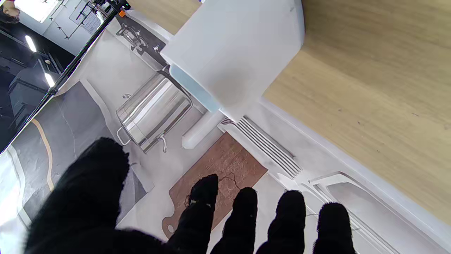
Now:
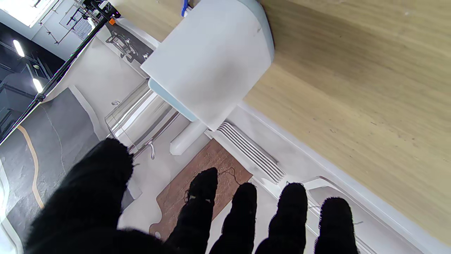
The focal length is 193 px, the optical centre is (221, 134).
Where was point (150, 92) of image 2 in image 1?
[162, 83]
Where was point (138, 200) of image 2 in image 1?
[151, 193]
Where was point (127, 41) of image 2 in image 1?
[138, 33]
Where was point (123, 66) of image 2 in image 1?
[134, 59]
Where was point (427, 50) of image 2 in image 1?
out of view
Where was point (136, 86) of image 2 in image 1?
[147, 79]
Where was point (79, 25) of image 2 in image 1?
[88, 20]
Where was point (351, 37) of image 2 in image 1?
[407, 14]
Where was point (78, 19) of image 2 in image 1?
[87, 13]
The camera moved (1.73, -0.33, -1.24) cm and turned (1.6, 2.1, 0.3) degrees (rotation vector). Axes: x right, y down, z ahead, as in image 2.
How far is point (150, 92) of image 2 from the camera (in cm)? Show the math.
In image 1: (162, 83)
Lens distortion: small
Without the rotation = (162, 83) rotated by (-1.6, -2.1, -0.3) degrees = (154, 88)
Parallax in x = 154 - 150 = 4 px, too small to triangulate
Depth by eye: about 68.2 cm
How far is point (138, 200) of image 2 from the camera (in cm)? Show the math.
In image 1: (151, 193)
Lens distortion: small
Without the rotation = (151, 193) rotated by (-1.6, -2.1, -0.3) degrees = (143, 200)
Parallax in x = 143 - 138 = 5 px, too small to triangulate
Depth by eye: about 55.4 cm
